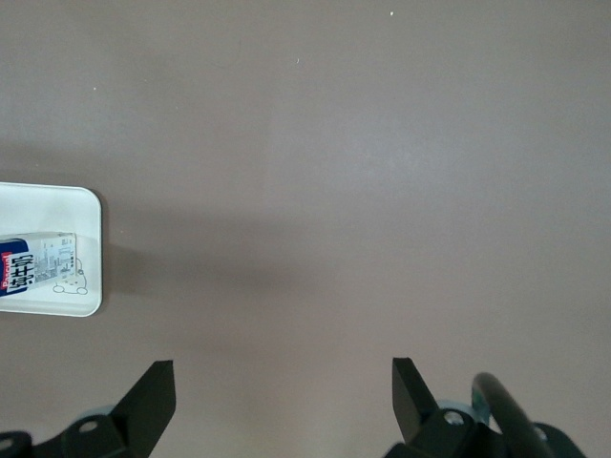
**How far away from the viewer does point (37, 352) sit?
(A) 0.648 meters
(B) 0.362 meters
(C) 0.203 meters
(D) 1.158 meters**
A

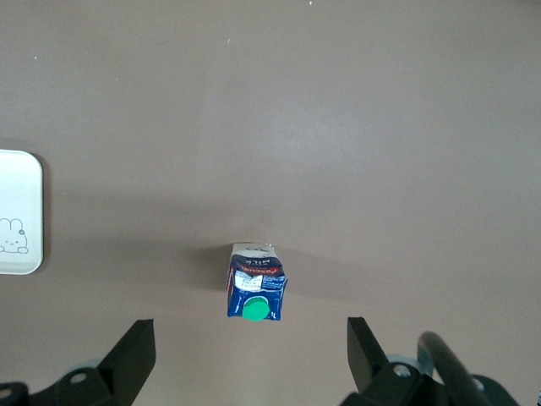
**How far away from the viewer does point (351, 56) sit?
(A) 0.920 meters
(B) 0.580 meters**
B

